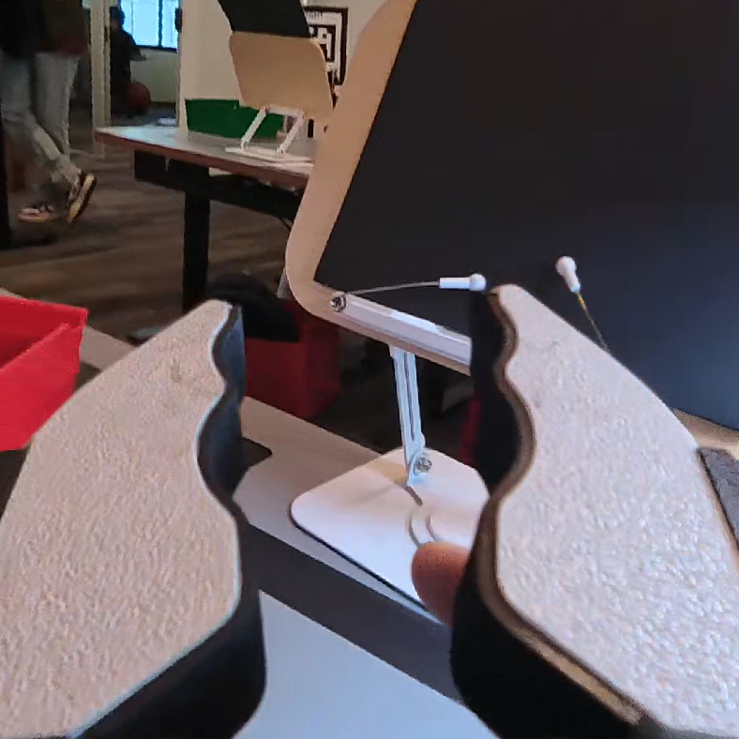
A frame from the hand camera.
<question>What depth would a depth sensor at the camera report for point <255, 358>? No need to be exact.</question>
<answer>About 214 cm.</answer>
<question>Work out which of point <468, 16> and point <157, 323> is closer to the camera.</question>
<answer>Point <468, 16>.</answer>
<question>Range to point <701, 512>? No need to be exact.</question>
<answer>About 8 cm.</answer>
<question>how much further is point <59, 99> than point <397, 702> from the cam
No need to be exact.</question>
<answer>About 340 cm.</answer>
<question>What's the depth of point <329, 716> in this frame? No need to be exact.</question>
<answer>About 38 cm.</answer>
